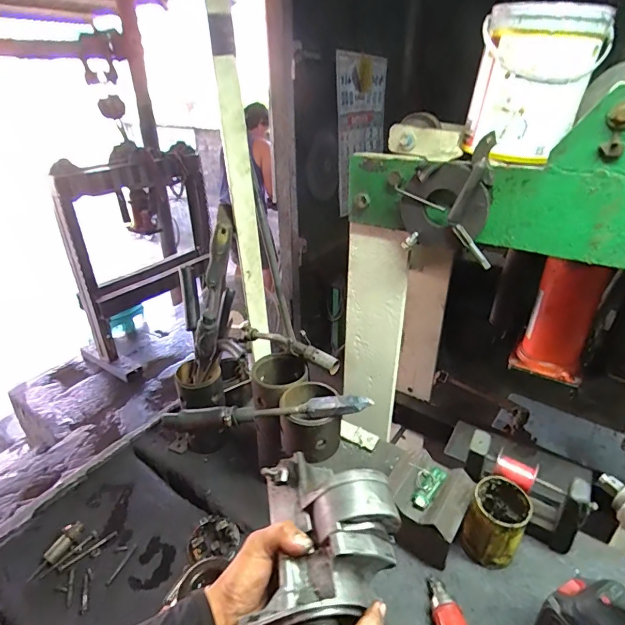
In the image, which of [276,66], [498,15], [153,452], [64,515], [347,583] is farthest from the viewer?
[276,66]

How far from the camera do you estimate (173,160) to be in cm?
255.0

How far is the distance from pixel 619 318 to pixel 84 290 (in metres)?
3.24

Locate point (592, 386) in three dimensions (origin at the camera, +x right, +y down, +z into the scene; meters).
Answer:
(1.664, 0.440, 2.424)

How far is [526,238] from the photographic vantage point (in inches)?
24.30

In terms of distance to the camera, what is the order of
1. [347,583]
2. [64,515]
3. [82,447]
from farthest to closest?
1. [82,447]
2. [64,515]
3. [347,583]

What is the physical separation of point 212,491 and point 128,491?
0.509ft

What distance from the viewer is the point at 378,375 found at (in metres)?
0.92

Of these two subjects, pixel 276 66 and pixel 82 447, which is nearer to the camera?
pixel 276 66

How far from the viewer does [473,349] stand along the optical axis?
2.42 meters

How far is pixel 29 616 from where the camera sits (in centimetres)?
57.2

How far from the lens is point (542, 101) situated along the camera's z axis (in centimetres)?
61.2

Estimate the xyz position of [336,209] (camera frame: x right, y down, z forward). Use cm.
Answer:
(13.2, -56.4, 223.6)

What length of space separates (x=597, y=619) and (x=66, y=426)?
2.73 m

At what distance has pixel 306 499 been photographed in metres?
0.42

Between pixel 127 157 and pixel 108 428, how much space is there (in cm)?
158.8

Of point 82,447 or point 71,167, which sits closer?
point 71,167

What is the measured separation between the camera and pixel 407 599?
57.0cm

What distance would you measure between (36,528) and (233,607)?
1.587 ft

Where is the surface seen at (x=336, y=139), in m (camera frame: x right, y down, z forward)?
(0.133, -0.962, 2.266)

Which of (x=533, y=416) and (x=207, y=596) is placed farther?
(x=533, y=416)

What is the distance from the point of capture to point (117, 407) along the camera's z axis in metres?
2.52

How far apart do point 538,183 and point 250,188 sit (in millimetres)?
437
